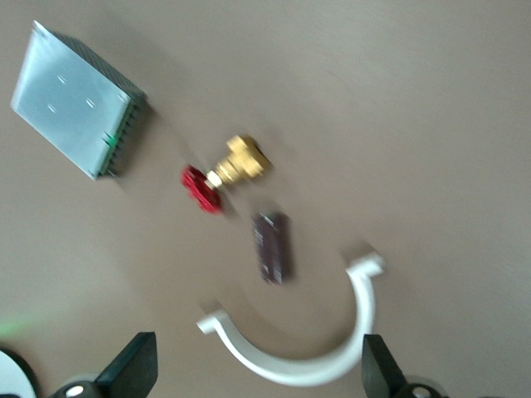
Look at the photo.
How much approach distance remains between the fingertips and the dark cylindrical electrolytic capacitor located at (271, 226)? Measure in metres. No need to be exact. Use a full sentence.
The remaining forward travel before the fingers are even with the dark cylindrical electrolytic capacitor located at (271, 226) is 0.16m.
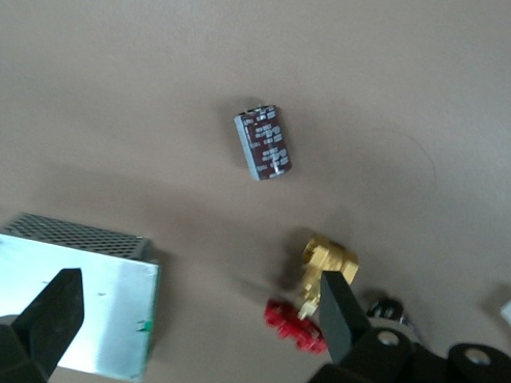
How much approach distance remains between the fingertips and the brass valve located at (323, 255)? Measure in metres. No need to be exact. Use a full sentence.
The remaining forward travel before the fingers are even with the brass valve located at (323, 255) is 0.12m.
